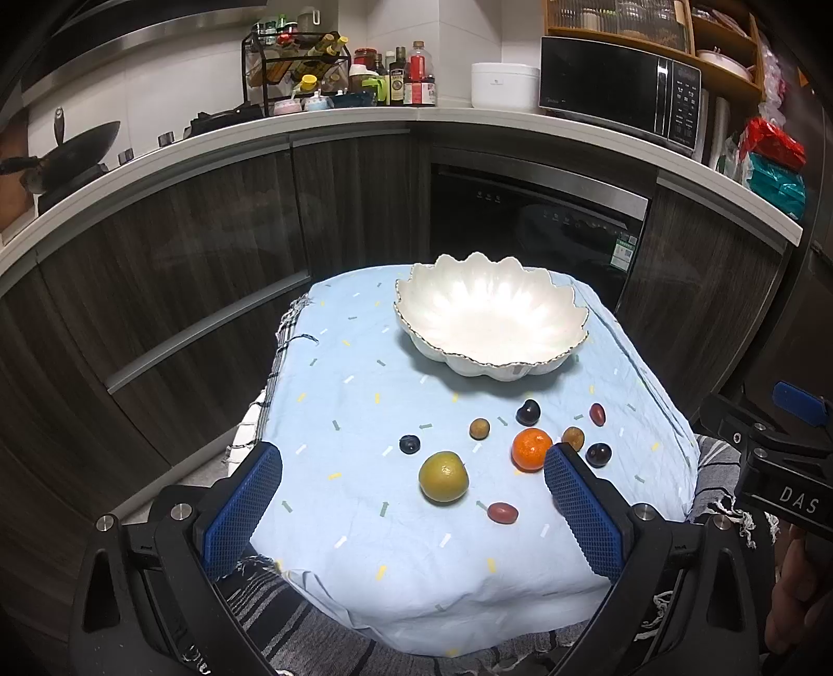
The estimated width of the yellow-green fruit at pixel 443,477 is 4.3 cm.
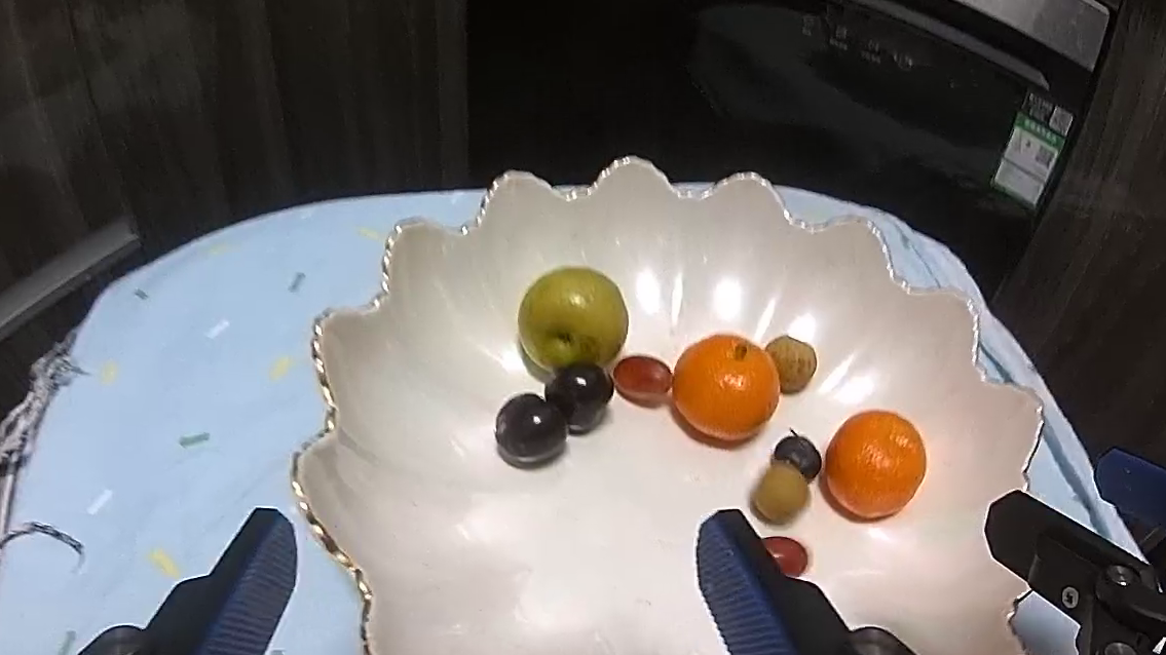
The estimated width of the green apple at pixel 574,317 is 4.6 cm.
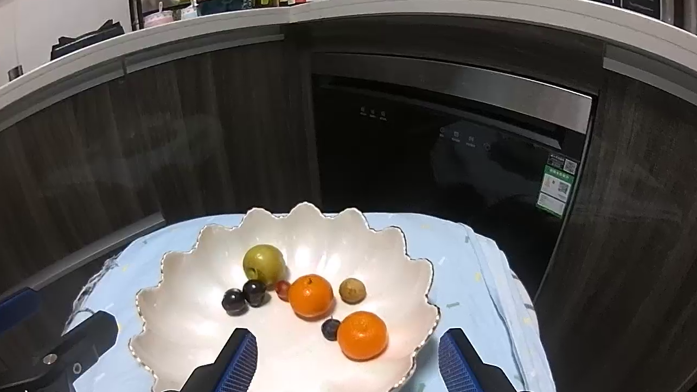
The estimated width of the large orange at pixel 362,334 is 4.4 cm.
